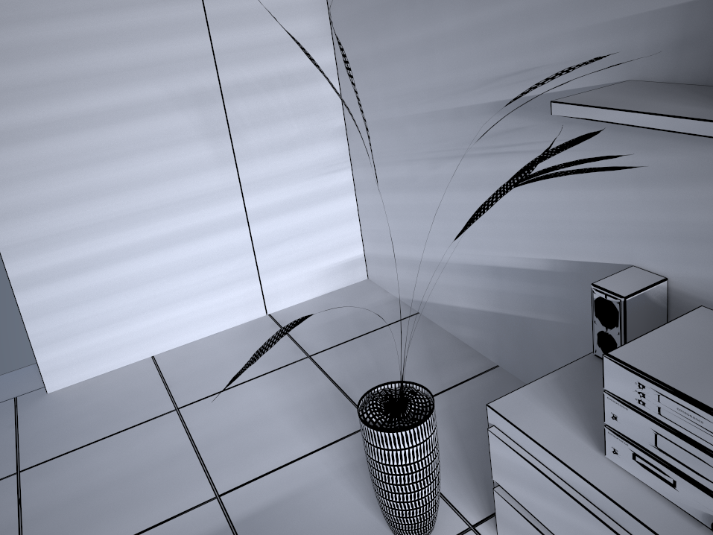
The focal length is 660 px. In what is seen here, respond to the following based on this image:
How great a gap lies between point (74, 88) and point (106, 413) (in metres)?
1.37

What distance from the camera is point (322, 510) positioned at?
2.18 m

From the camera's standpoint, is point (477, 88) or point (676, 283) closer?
point (676, 283)

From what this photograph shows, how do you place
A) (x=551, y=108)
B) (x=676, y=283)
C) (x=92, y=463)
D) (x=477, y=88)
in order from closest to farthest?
(x=551, y=108) < (x=676, y=283) < (x=477, y=88) < (x=92, y=463)

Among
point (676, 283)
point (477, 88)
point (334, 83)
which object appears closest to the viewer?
point (676, 283)

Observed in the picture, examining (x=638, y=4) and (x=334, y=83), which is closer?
(x=638, y=4)

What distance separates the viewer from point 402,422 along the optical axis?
1836mm

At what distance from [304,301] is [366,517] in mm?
1571

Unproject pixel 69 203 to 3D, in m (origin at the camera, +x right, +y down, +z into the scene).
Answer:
(-1.24, -0.28, 2.85)

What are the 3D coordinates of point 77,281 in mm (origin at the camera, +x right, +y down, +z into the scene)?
(-1245, 58, 2968)

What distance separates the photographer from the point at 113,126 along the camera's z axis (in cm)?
283

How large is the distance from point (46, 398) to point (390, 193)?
181 centimetres

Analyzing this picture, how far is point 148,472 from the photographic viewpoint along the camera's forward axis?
2471mm

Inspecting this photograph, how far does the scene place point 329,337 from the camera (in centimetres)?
316

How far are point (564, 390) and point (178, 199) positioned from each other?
198cm

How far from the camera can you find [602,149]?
6.11 feet

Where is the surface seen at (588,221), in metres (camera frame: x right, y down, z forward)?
(0.71, -0.14, 2.01)

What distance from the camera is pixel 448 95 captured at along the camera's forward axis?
244 cm

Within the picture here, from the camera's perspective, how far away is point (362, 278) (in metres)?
3.67

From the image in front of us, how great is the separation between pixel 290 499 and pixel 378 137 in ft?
5.34

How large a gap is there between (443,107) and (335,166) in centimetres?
99

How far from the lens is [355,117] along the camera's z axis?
321 centimetres
